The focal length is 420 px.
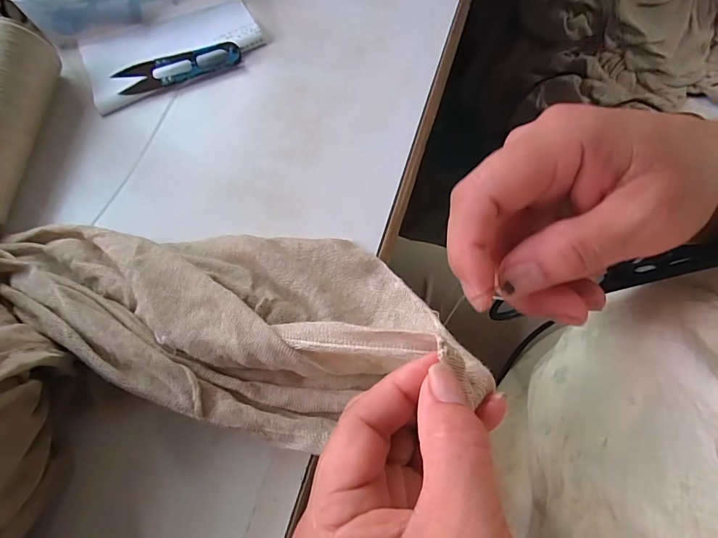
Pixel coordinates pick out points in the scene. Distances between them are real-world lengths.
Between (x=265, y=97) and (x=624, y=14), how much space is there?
1.900 feet

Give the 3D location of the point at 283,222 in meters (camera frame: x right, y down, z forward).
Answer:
(-0.054, -0.033, 0.298)

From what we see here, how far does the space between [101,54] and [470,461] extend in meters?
0.43

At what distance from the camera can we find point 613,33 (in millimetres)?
612

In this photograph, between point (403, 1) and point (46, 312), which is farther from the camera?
point (403, 1)

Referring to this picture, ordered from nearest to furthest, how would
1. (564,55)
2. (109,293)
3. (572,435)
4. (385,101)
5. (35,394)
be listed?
1. (572,435)
2. (35,394)
3. (109,293)
4. (385,101)
5. (564,55)

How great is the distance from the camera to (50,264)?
27.4 cm

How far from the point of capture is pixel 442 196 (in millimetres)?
1051

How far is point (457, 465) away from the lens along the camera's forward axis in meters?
0.12

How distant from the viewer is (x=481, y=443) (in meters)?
0.13

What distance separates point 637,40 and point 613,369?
642 mm

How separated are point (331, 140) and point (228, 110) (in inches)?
3.61

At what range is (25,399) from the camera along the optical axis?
0.21 m

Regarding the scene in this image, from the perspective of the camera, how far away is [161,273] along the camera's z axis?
239 mm

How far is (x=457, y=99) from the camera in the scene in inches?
35.03

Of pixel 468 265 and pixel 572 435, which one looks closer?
pixel 468 265

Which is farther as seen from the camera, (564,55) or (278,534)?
(564,55)

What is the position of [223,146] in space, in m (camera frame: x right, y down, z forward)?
(-0.105, -0.095, 0.321)

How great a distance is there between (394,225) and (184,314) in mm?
146

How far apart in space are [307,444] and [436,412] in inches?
4.25

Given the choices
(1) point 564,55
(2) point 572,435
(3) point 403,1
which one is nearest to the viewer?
(2) point 572,435

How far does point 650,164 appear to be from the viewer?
0.14 metres

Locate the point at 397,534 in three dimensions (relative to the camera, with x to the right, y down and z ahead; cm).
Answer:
(1.1, 7.8, 12.2)
